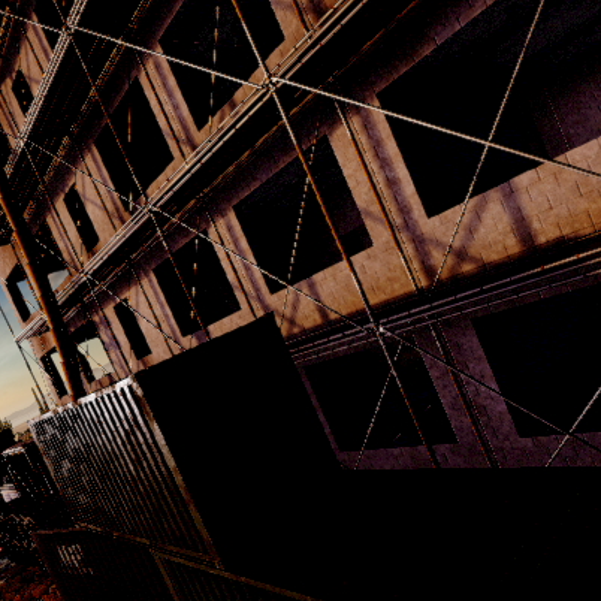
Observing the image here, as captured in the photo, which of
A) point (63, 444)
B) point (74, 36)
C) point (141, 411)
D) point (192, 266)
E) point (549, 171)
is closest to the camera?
point (141, 411)

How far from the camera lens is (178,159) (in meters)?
11.7

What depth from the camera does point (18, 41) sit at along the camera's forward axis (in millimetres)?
14567

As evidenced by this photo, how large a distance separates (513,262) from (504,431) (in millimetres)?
3012

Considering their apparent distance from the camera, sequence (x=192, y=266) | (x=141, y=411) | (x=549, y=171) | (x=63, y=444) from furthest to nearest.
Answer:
(x=192, y=266), (x=63, y=444), (x=549, y=171), (x=141, y=411)

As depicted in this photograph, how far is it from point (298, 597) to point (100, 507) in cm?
510

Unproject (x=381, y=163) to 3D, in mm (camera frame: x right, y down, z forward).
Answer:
(1300, -2260, 8713)

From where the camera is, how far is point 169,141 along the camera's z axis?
38.5ft

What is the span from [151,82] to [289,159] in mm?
4132

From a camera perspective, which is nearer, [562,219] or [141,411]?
[141,411]

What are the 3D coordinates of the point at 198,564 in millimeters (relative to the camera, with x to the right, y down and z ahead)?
(-1341, 3461, 5798)

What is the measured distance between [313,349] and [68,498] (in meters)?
6.27

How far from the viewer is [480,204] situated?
795 centimetres

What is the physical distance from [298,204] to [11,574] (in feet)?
57.9

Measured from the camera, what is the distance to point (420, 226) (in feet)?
28.2

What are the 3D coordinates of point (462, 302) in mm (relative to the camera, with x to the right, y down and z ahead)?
(2055, 73, 6636)

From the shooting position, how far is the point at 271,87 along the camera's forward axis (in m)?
7.50

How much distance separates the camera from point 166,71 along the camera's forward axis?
11.1m

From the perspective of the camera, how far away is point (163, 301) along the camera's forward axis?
13790mm

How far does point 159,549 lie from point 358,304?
18.9ft

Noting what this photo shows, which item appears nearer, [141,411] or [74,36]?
[141,411]

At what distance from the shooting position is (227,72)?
15004mm

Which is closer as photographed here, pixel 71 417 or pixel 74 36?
pixel 71 417
